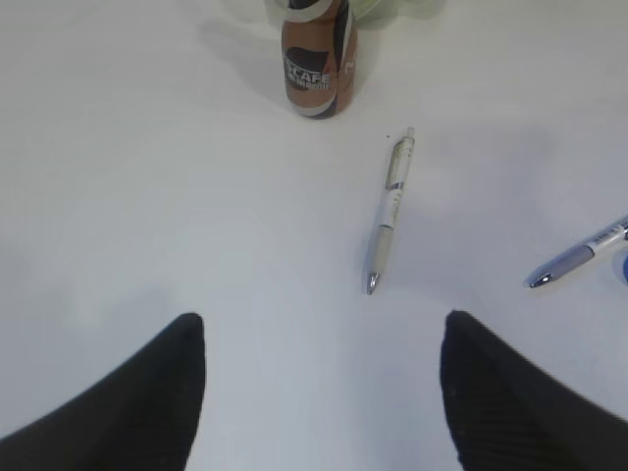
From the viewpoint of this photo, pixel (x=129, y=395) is 8.2 centimeters away.
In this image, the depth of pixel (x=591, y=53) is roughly 44.1 centimeters.
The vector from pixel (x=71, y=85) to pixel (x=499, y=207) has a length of 38.1 centimeters.
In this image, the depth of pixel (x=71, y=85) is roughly 42.9 centimeters.
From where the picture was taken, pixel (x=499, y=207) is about 38.7 centimeters away.
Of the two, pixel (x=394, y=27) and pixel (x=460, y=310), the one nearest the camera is pixel (x=460, y=310).
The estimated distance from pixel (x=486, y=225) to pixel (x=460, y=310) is 7.3 centimeters.
